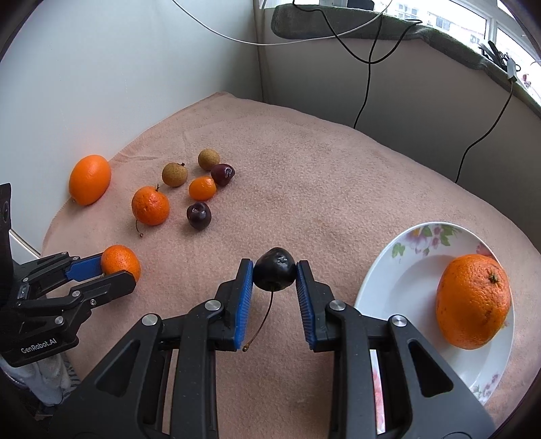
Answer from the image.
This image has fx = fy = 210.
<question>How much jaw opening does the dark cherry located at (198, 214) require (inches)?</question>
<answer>0.9</answer>
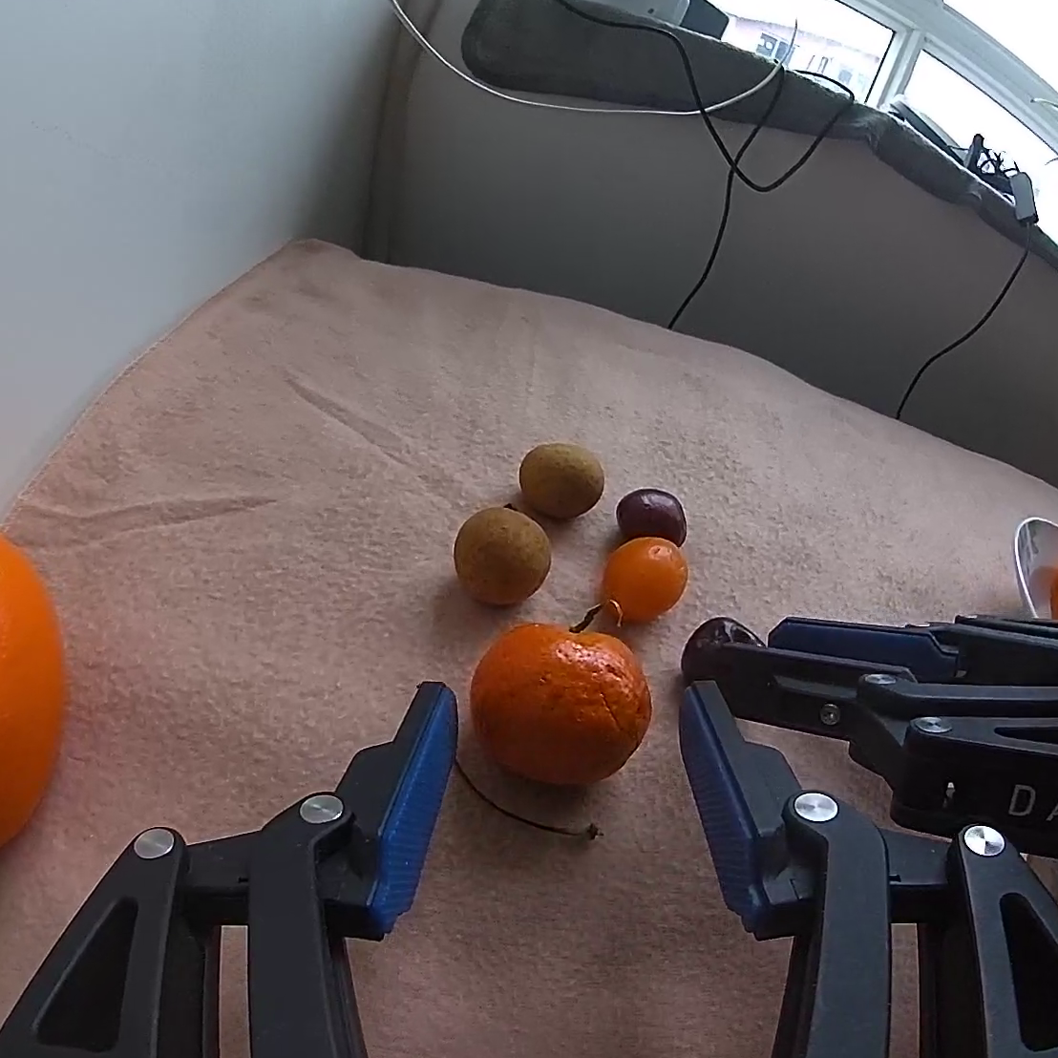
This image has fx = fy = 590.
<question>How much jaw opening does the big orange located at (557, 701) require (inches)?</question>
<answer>1.5</answer>
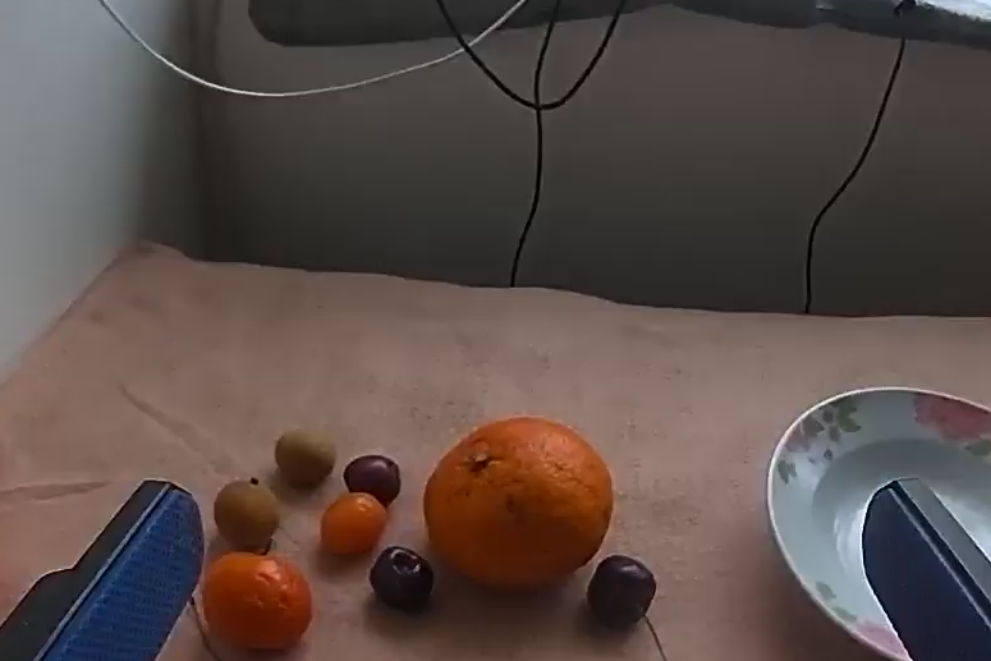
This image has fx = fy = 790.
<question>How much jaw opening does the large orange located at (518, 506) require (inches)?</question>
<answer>2.8</answer>
